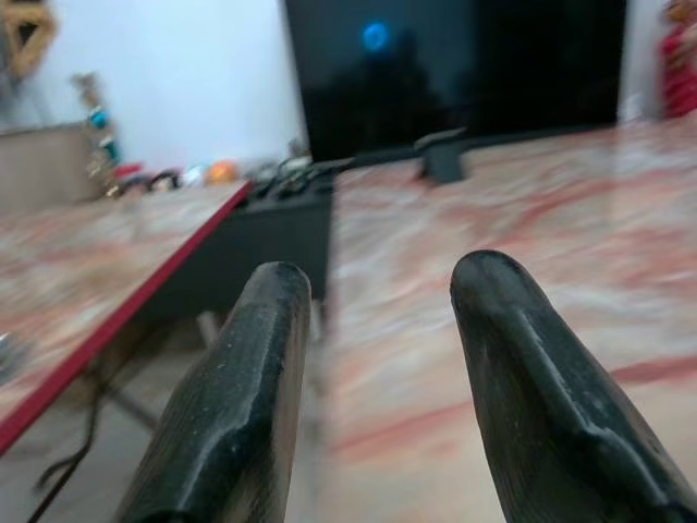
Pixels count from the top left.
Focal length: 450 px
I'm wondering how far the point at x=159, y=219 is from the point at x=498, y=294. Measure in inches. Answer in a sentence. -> The segment joining the point at x=498, y=294 and the point at x=159, y=219 has a length of 33.1 in.
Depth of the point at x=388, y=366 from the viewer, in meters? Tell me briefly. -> The point at x=388, y=366 sits 0.317 m from the camera.
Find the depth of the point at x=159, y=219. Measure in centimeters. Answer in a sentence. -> The distance from the camera to the point at x=159, y=219 is 82.5 cm.
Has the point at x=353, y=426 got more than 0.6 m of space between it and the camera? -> No.
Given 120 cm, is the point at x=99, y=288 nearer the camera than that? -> Yes.
